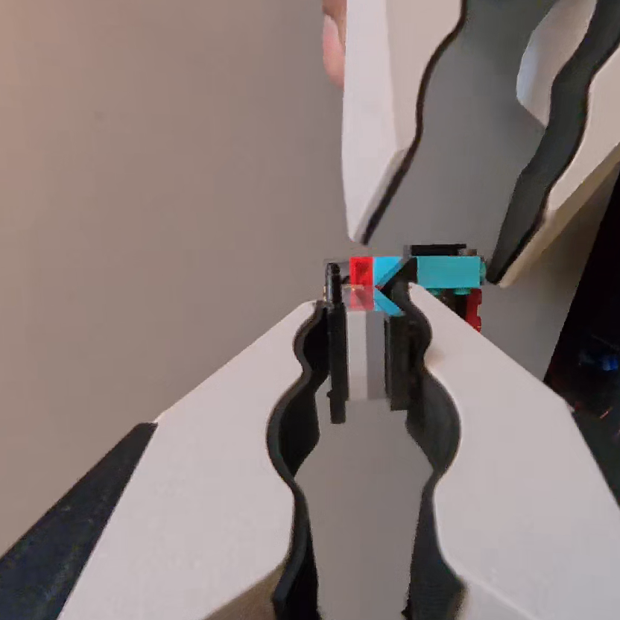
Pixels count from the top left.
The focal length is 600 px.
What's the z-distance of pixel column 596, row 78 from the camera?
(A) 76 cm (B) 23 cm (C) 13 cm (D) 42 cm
C
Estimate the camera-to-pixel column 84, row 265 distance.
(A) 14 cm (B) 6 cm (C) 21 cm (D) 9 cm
C
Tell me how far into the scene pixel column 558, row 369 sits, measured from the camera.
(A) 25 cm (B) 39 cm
A
